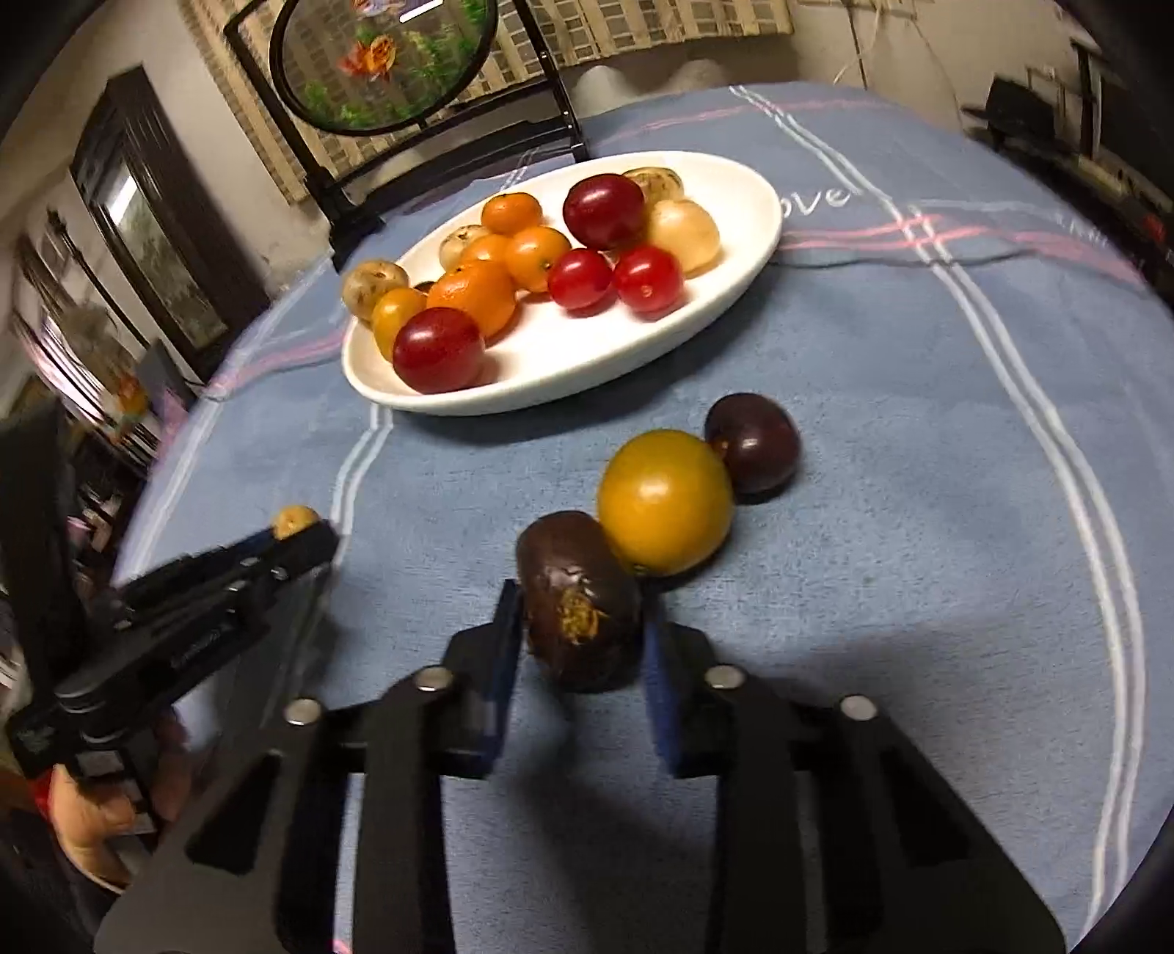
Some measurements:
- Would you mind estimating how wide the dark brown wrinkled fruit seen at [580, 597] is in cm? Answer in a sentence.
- My estimate is 2.7 cm.
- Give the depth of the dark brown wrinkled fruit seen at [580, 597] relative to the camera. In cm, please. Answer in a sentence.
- The dark brown wrinkled fruit seen at [580, 597] sits about 9.8 cm away.
